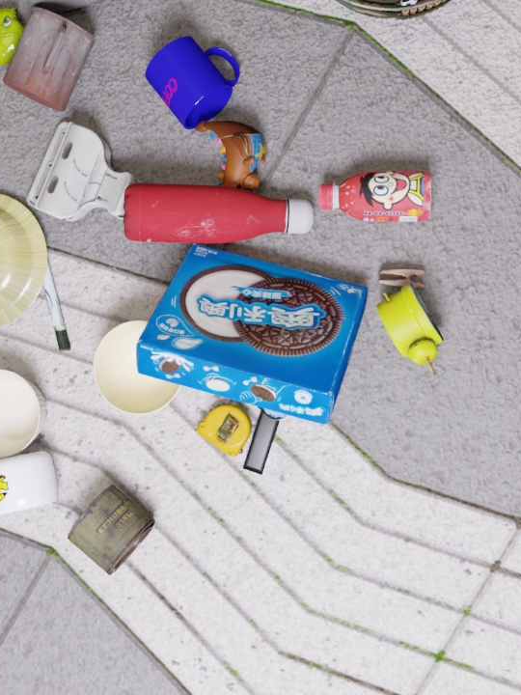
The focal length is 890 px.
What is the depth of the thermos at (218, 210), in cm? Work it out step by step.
Opposite edges: (123, 212), (313, 217)
Actual size across the view: about 24.1 cm
Size in pixels = sqrt((313 - 123)^2 + (217 - 212)^2) = 190 px
Distance from the camera = focal length * actual size / size in pixels = 890 * 24.1 / 190 = 112.9 cm
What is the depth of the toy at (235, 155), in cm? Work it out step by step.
Opposite edges: (197, 131), (259, 131)
Actual size across the view: about 8.0 cm
Size in pixels = 259 - 197 = 62 px
Distance from the camera = focal length * actual size / size in pixels = 890 * 8.0 / 62 = 114.8 cm
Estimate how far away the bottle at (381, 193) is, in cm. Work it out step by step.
Opposite edges: (317, 196), (431, 196)
Actual size across the view: about 14.2 cm
Size in pixels = 431 - 317 = 114 px
Distance from the camera = focal length * actual size / size in pixels = 890 * 14.2 / 114 = 110.9 cm
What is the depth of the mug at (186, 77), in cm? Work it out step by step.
Opposite edges: (167, 43), (221, 110)
Actual size across the view: about 11.1 cm
Size in pixels = sqrt((221 - 167)^2 + (110 - 43)^2) = 86 px
Distance from the camera = focal length * actual size / size in pixels = 890 * 11.1 / 86 = 114.9 cm
